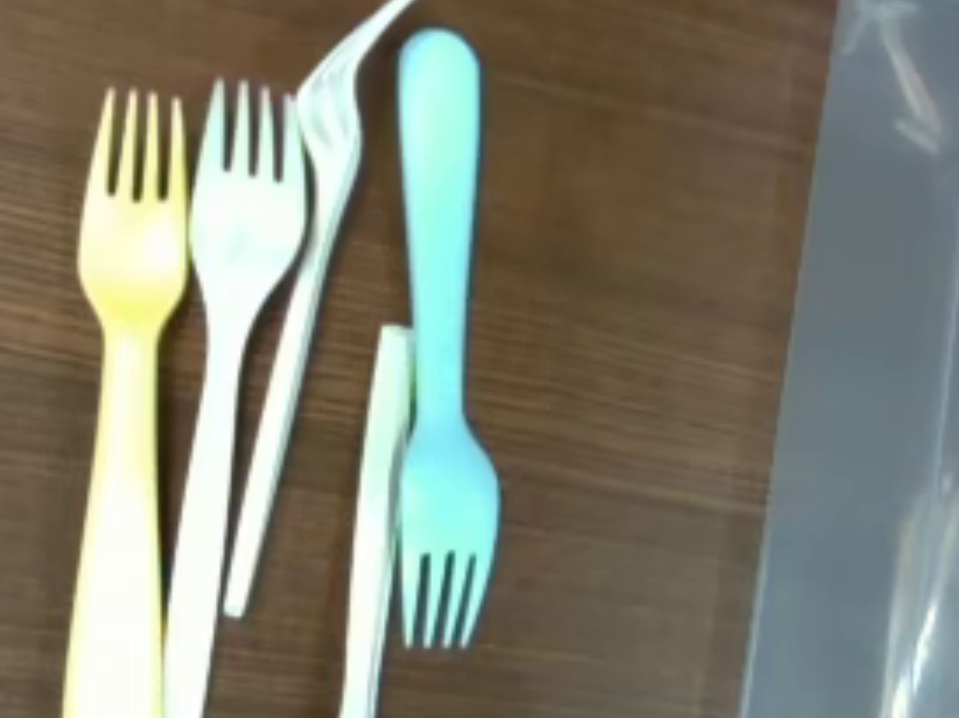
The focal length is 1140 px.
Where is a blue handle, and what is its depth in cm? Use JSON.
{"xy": [439, 78], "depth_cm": 29.2}
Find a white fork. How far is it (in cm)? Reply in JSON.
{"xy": [250, 197], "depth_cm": 26.7}
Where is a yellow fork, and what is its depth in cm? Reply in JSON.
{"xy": [134, 211], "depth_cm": 26.9}
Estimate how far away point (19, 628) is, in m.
0.255
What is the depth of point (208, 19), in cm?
28.5
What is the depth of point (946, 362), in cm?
25.5
